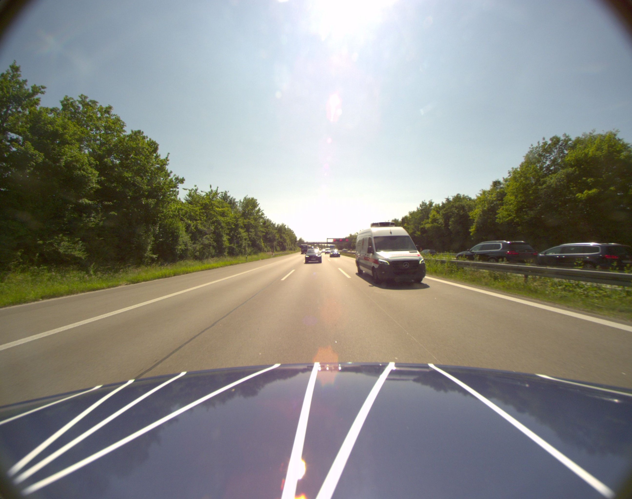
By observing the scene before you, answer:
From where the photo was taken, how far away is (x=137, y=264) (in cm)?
1750

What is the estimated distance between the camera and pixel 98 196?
52.8 ft

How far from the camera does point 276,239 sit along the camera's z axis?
76.3m

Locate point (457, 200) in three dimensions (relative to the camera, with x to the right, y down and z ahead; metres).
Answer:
(30.72, -11.16, 48.61)

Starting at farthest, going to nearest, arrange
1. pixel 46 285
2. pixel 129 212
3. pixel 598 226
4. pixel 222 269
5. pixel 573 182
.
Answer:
pixel 573 182 > pixel 598 226 > pixel 222 269 > pixel 129 212 > pixel 46 285

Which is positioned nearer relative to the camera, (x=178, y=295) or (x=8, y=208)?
(x=178, y=295)

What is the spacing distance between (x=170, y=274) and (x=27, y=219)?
6.98 m

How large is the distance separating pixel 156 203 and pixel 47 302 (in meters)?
12.0

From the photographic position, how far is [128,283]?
12.1 metres

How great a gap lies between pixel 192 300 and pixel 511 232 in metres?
42.6

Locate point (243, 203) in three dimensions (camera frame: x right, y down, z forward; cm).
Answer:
(-1706, -1130, 5147)

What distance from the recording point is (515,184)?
30.6m

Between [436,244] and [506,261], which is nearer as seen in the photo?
[506,261]

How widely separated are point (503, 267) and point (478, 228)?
1493 inches

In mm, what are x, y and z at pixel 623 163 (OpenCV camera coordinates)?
(30672, -8857, 22240)

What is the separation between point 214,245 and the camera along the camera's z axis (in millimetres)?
29191

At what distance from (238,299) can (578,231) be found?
122 ft

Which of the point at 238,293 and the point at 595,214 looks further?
the point at 595,214

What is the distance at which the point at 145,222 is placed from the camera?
1936 cm

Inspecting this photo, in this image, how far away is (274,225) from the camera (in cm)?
7398

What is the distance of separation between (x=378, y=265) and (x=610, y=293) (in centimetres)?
726

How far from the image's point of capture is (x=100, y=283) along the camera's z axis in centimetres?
1261

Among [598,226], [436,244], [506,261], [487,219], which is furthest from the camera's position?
[436,244]
